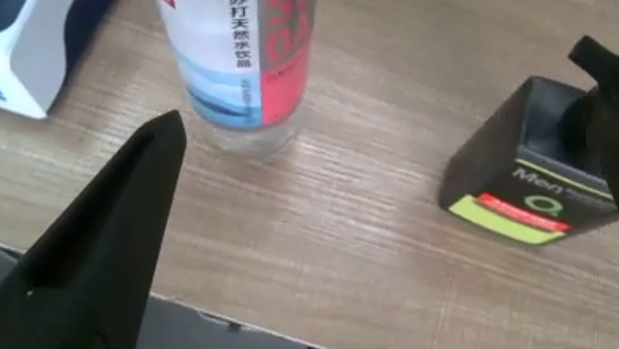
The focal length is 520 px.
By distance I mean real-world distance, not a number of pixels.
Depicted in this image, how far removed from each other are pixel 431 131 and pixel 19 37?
0.732ft

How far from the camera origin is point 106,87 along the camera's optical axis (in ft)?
1.001

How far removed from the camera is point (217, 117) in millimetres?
241

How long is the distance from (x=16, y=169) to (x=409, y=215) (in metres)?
0.219

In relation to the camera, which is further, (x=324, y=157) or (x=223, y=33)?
(x=324, y=157)

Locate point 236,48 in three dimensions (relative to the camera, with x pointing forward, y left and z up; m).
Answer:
(0.179, 0.025, 0.044)

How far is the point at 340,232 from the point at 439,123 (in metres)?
0.091

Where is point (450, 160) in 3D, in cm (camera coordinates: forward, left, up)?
(30.1, -8.5, 0.9)

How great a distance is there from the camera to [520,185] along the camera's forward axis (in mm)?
224

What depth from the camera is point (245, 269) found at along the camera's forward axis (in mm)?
284

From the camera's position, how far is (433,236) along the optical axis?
0.293 metres

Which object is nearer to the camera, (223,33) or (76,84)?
(223,33)

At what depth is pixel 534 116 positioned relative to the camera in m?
0.203

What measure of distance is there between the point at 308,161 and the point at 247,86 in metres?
0.100

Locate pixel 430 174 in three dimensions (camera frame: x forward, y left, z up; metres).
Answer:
(0.299, -0.072, 0.000)

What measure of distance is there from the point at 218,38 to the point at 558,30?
0.839 feet

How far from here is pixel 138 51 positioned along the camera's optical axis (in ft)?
1.024

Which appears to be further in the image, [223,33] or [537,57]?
[537,57]

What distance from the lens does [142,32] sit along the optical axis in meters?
0.316

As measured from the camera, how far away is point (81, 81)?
304mm

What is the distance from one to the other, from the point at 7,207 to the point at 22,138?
39 mm
